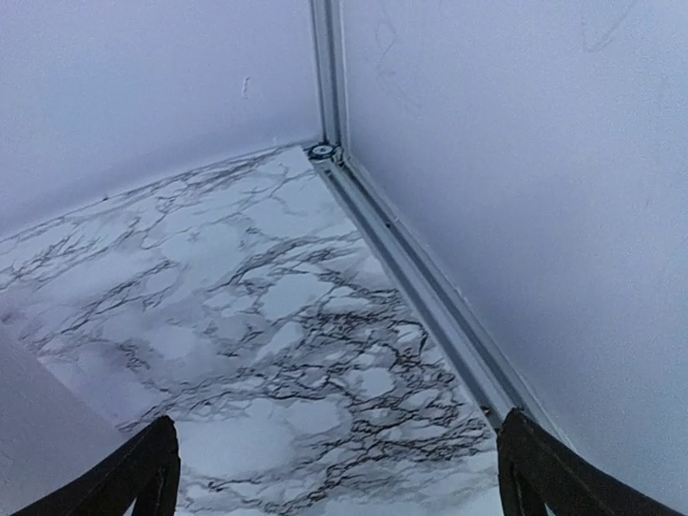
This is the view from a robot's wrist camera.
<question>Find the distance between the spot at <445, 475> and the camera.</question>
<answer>17.5 centimeters, roughly.</answer>
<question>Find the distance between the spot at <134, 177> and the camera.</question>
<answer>46.7 centimeters, roughly.</answer>
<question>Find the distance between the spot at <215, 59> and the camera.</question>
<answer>41.0 centimeters, roughly.</answer>
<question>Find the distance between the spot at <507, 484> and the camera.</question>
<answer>8.3 centimeters, roughly.</answer>
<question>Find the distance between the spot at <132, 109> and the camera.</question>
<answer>40.7 centimeters, roughly.</answer>
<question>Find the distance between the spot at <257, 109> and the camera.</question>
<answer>47.3 centimeters, roughly.</answer>
